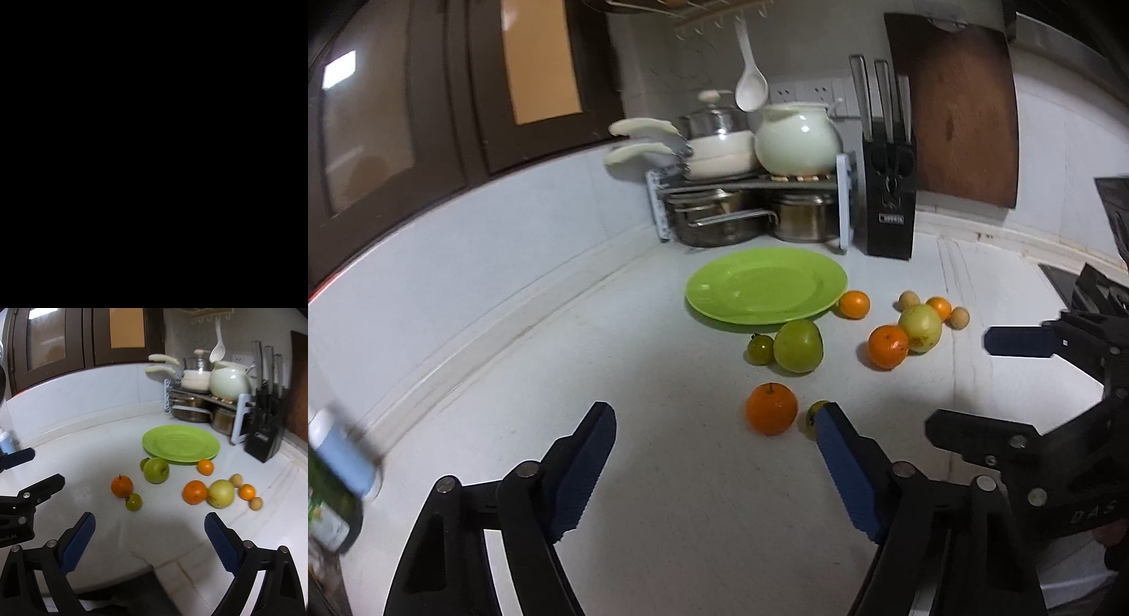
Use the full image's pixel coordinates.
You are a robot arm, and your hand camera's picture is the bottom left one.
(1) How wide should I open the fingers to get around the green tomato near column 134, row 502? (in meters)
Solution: around 0.028 m
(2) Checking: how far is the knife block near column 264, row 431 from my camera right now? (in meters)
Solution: around 0.306 m
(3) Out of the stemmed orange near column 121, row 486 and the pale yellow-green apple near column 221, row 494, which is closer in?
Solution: the pale yellow-green apple
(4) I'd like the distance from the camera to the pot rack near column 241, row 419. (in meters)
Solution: around 0.347 m
